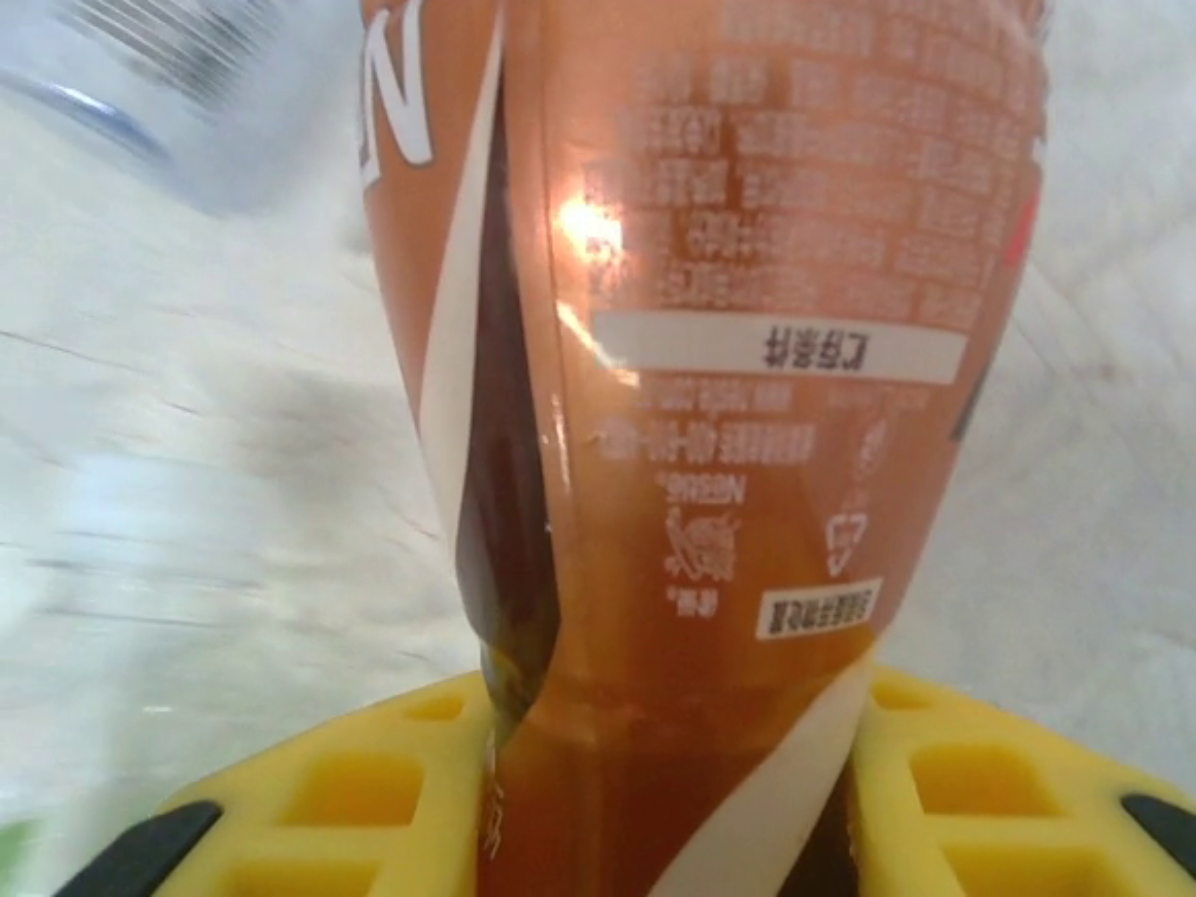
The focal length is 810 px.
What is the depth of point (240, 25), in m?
0.155
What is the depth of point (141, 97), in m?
0.149
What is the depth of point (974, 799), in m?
0.064
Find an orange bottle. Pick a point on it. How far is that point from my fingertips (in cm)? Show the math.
Where the fingertips would meet: pixel (663, 710), depth ≈ 9.3 cm
Orange bottle: pixel (704, 170), depth ≈ 4.4 cm
Ahead = object depth − fingertip depth = 4.4 − 9.3 = -4.9 cm
Right of the fingertips ≈ 0.1 cm
Down from the fingertips ≈ -4.8 cm
Straight-line distance = √(ahead² + right² + down²) = √((-4.9)² + 0.1² + (-4.8)²) = 6.9 cm
